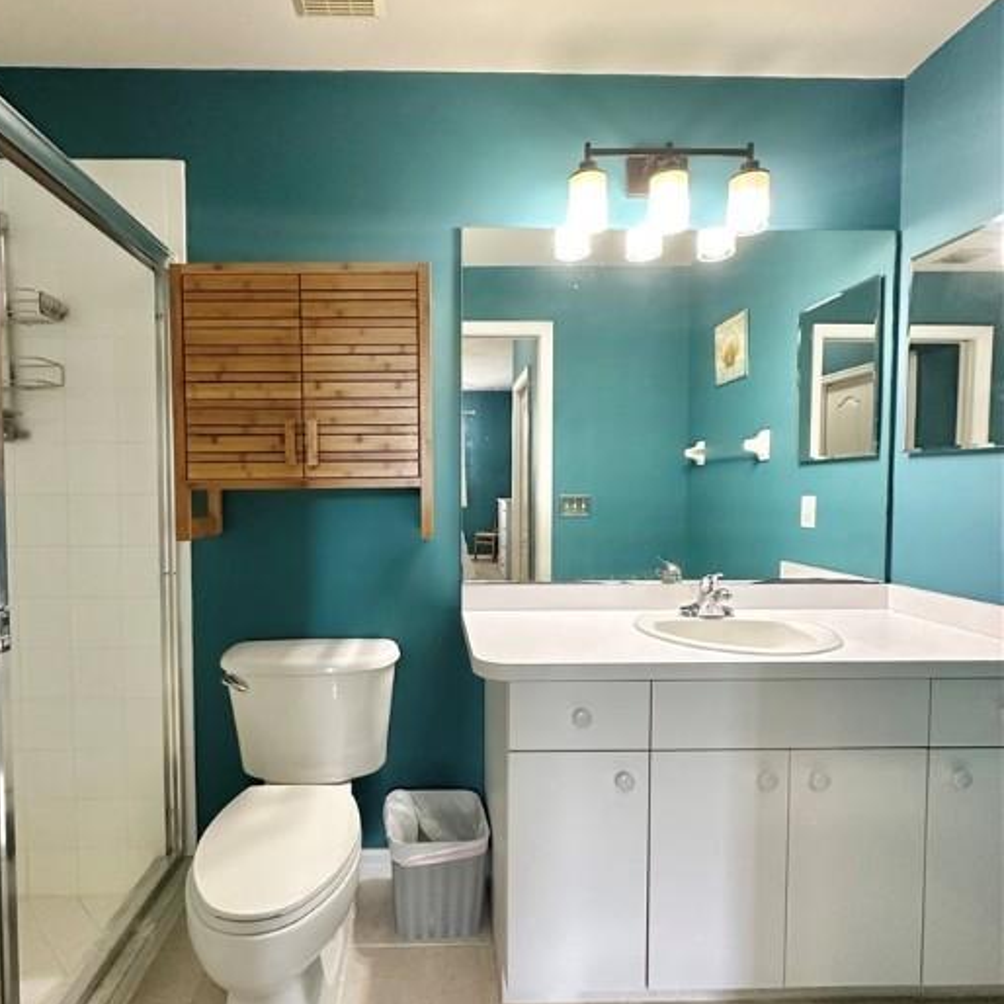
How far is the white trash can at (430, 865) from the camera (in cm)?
165.6
